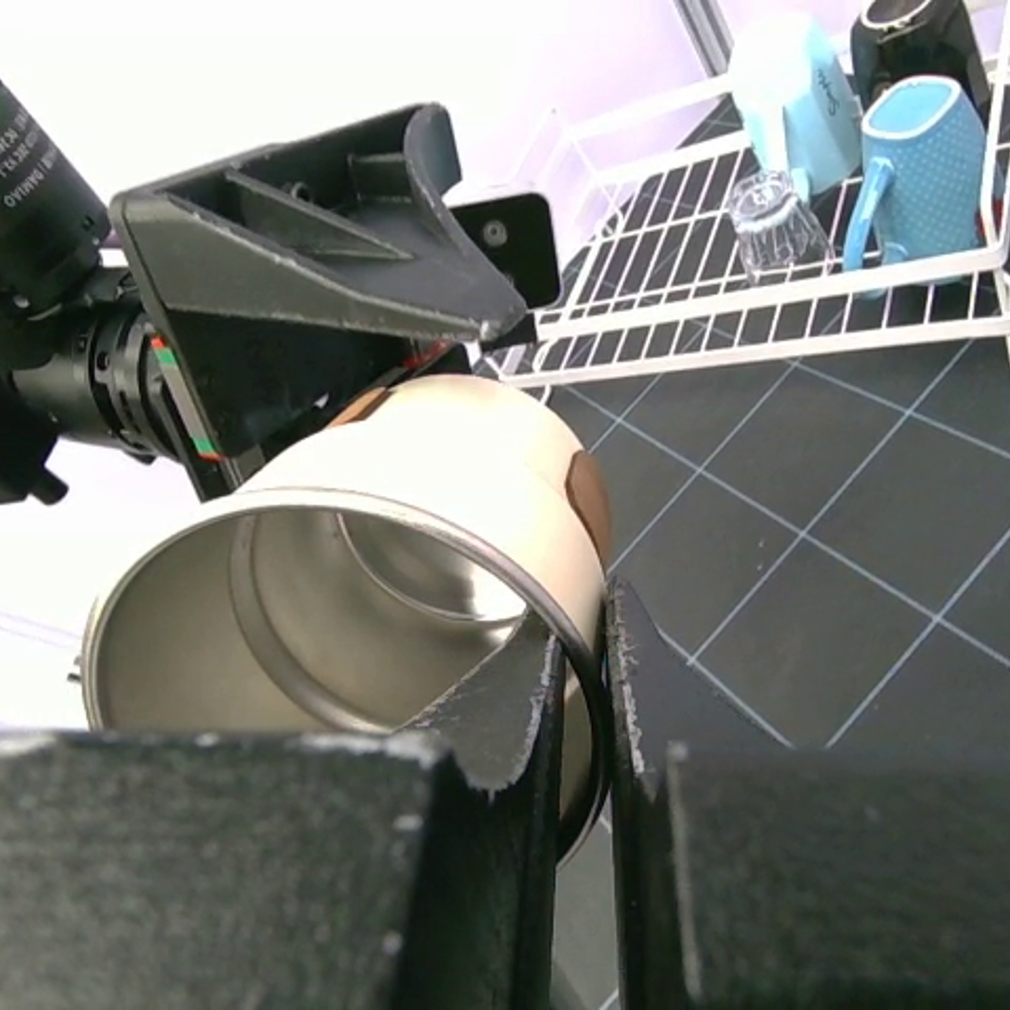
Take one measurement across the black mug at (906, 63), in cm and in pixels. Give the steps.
Actual span ≈ 8.0 cm
Edge pixels: (853, 63), (981, 63)
Span in the image = 981 − 853 = 128 px
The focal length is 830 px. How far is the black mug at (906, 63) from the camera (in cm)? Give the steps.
Depth = focal length × actual span / span in the image = 830 × 8.0 / 128 = 51.9 cm
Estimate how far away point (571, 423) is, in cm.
70.9
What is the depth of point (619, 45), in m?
0.832
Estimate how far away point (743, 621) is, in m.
0.520
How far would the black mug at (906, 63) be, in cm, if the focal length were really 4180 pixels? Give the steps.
Depth = focal length × actual span / span in the image = 4180 × 8.0 / 128 = 261.2 cm
